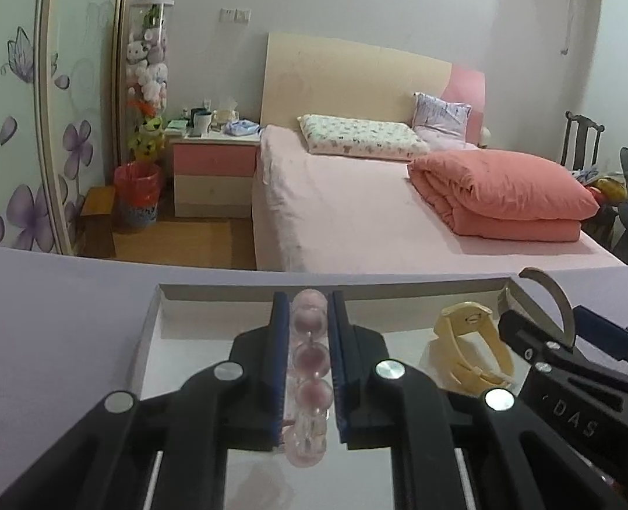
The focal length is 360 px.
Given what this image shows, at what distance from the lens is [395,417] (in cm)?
6.9

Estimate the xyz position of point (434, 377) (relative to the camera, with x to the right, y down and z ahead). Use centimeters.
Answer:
(9.0, 9.4, 24.9)

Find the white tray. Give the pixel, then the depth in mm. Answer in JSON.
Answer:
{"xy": [217, 293], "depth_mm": 262}

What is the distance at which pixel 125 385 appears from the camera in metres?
0.21

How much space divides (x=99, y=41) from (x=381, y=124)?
5.382 feet

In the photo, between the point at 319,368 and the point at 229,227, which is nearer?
the point at 319,368

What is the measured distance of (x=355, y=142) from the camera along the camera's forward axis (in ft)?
5.46

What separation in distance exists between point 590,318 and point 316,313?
18.9cm

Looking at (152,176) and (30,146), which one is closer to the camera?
(30,146)

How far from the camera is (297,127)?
77.71 inches

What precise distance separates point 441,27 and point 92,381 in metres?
2.45

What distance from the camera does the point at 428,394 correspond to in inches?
2.77

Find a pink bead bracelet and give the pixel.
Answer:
(309, 362)

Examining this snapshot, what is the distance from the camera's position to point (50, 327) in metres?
0.23

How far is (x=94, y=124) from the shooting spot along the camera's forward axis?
1492 millimetres

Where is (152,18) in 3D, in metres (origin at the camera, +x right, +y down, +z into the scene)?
(-0.847, -1.204, 1.415)

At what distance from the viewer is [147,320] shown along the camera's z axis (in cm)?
22.2

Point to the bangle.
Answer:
(552, 296)

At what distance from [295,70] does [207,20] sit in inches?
23.53

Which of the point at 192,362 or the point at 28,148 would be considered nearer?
the point at 192,362
